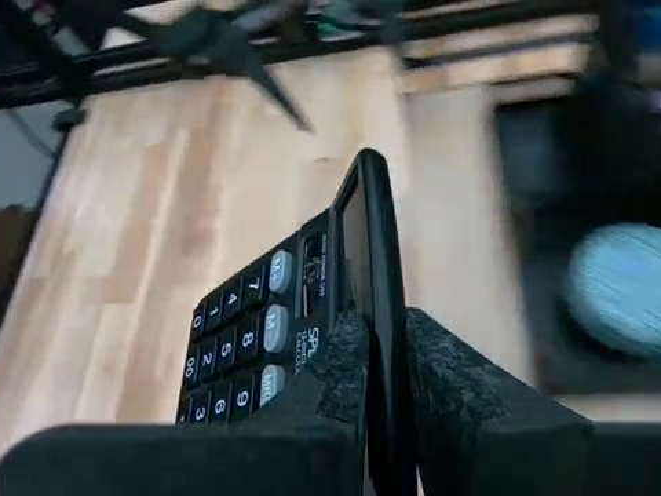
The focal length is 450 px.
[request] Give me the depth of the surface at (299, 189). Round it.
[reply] roughly 21 in
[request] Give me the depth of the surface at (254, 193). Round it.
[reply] roughly 21 in
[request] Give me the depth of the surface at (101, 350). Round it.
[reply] roughly 20 in
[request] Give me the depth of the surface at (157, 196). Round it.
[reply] roughly 23 in
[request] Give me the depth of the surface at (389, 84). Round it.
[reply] roughly 22 in
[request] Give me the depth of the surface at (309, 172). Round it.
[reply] roughly 21 in
